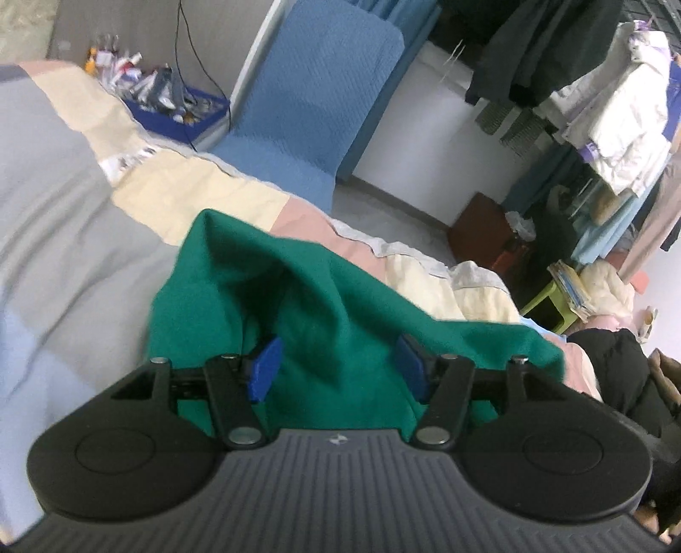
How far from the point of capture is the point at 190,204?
1.106 ft

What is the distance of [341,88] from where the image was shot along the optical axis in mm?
845

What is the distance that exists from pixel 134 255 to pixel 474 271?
480 millimetres

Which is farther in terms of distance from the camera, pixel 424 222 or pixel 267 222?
pixel 424 222

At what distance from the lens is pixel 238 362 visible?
0.101 meters

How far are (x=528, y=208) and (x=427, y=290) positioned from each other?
1899 millimetres

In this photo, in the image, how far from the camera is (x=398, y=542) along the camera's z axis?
0.034m

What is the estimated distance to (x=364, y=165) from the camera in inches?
78.13

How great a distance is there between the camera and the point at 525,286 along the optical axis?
172.8cm

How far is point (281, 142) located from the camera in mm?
936

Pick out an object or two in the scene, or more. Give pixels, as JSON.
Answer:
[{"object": "green garment", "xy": [323, 306]}]

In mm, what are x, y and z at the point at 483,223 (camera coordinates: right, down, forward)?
(949, -314, 1965)

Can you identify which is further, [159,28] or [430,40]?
[430,40]

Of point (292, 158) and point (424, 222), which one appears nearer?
point (292, 158)

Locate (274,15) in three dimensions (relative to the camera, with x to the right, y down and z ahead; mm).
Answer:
(-197, -749, 693)

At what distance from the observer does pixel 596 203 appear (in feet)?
3.710

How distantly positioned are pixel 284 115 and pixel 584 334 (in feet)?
3.592

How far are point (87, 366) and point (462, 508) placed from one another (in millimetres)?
269
